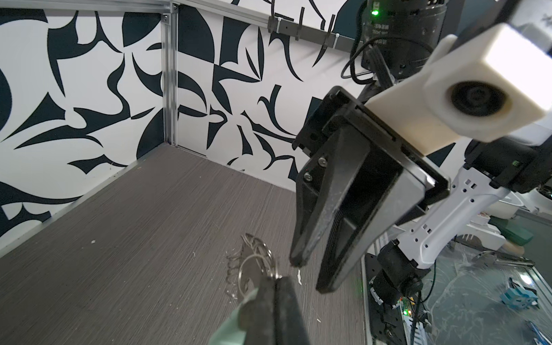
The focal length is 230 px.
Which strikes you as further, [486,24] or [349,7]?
[349,7]

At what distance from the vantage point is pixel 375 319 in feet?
1.677

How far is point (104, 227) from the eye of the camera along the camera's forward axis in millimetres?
536

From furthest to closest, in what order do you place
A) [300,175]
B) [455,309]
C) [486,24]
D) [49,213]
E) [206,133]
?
[206,133]
[455,309]
[49,213]
[300,175]
[486,24]

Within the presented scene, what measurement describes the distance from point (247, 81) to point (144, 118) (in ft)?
1.158

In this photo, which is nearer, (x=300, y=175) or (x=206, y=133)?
(x=300, y=175)

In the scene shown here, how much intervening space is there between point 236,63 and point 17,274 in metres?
0.663

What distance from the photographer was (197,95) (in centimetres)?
79.1

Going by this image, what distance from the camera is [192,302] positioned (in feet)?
1.512

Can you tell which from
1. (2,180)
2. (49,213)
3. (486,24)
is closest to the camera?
(486,24)

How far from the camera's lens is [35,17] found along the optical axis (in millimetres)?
396

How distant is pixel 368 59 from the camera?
19.2 centimetres

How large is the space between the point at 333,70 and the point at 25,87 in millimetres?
681

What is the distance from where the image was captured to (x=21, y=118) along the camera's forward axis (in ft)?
1.417

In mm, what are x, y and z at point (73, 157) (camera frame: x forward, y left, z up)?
(553, 489, 34)

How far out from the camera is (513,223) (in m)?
0.814

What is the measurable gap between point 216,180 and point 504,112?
71.8cm

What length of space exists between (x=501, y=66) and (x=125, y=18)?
29.06 inches

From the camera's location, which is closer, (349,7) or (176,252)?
(176,252)

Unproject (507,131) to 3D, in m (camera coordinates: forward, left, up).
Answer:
(0.096, -0.096, 0.016)

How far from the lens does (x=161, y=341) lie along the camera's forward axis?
40.6 cm

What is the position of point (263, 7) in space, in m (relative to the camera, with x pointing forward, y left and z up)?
(0.613, 0.035, 0.422)

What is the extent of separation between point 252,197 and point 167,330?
1.250ft
